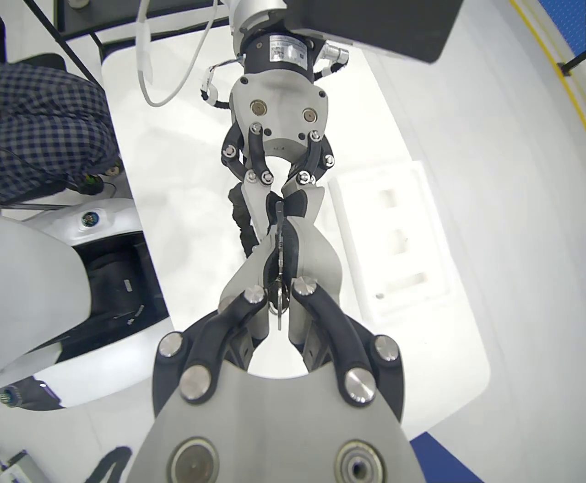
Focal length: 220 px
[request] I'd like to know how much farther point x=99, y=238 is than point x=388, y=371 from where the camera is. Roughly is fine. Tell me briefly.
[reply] Just about 571mm.
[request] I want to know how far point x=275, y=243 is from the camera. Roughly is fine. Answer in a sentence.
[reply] The camera is 121mm from point x=275, y=243.
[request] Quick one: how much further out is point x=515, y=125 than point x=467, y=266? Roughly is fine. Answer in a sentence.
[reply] My estimate is 185mm.
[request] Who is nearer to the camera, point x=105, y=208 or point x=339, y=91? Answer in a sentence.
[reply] Point x=339, y=91 is closer to the camera.
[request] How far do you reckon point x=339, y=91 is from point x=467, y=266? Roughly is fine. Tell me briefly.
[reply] Just about 1219mm.
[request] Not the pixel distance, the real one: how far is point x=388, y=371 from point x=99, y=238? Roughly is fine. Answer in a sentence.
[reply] They're about 823mm apart.
